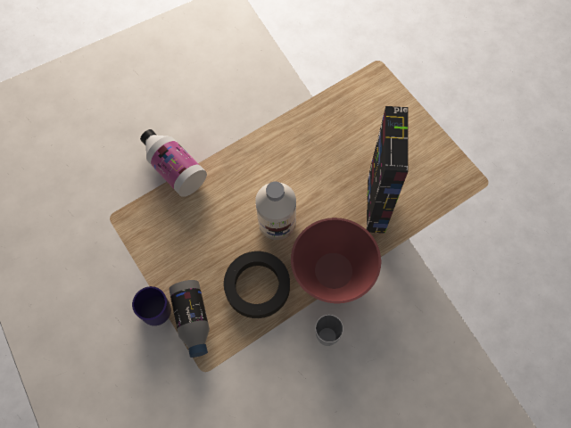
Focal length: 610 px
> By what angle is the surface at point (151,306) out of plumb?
about 90 deg
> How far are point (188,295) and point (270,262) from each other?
about 6.0 inches
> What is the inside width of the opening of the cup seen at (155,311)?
about 2.0 inches
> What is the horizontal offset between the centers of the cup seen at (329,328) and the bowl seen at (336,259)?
about 4.7 inches
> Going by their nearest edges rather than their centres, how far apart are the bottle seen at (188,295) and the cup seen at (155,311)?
about 0.2 inches
